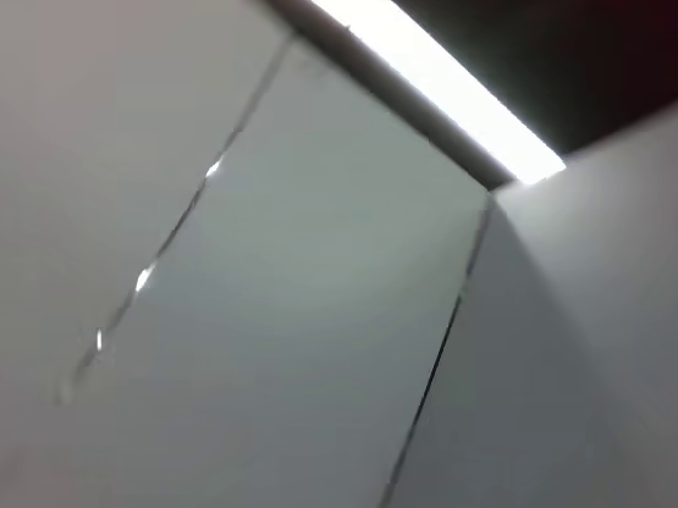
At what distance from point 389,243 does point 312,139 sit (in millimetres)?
178

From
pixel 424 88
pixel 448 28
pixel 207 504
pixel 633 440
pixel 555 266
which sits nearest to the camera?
pixel 633 440

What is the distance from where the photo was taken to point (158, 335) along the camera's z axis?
2.718 feet

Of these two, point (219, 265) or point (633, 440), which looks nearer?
point (633, 440)

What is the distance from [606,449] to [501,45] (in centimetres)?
186.7

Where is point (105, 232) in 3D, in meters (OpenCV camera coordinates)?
(-0.258, -0.023, 0.832)

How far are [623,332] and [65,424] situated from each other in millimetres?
573

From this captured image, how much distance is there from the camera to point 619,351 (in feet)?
2.451

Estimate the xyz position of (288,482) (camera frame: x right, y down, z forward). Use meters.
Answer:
(-0.058, 0.265, 0.855)

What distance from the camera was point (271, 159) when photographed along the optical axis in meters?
0.976

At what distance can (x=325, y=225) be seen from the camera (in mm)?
985

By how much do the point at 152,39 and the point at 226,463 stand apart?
523 millimetres

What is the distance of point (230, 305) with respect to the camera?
883 mm

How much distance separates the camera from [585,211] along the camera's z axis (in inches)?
36.18

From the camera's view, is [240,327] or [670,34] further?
[670,34]

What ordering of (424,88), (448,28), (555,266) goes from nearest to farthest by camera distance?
(555,266) < (424,88) < (448,28)

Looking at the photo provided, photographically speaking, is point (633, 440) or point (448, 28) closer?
point (633, 440)

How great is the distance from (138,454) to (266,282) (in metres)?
0.253

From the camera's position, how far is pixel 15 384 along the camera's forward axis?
0.737m

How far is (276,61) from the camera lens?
1028mm

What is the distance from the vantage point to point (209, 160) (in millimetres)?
926

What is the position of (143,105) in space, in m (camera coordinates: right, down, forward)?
(-0.234, -0.178, 0.903)

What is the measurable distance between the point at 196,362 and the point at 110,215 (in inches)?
7.48
